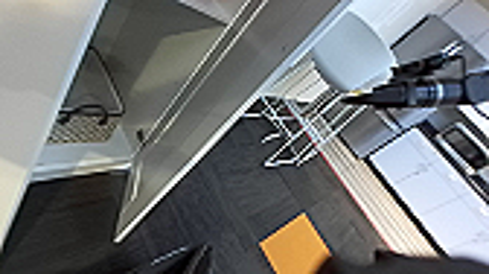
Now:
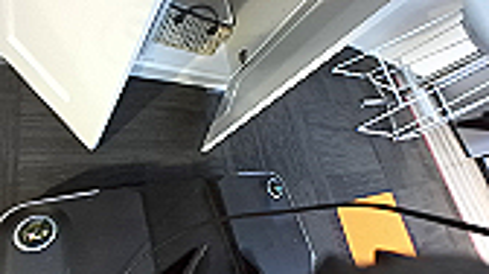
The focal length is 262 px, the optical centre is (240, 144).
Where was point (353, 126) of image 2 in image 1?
[260, 163]
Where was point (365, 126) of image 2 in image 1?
[270, 161]
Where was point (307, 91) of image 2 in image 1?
hidden
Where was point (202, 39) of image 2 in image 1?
[94, 129]
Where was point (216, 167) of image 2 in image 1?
[135, 250]
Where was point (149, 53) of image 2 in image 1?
[37, 157]
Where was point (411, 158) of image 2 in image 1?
[315, 175]
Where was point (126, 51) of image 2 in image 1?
[3, 208]
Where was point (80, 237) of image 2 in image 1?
out of view
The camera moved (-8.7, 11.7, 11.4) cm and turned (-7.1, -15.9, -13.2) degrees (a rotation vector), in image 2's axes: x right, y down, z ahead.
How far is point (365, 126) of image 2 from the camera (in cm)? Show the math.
In image 1: (270, 161)
Lens distortion: small
Without the rotation = (270, 161) rotated by (7.1, 15.9, 13.2) degrees = (346, 144)
Disparity in x = 346 − 365 = -19 px
Pixels from centre = 346 − 240 = 106 px
Depth = (focal length × move right − pixels from centre × move ahead) ÷ disparity = (262 × (-8.7) − 106 × 11.4) ÷ (-19) = (-2279.4 − 1208.4) ÷ (-19) = -3487.8 ÷ (-19) = 183.6 cm
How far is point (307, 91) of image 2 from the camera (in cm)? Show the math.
In image 1: hidden, so can't triangulate
Estimated depth ≈ 159.2 cm
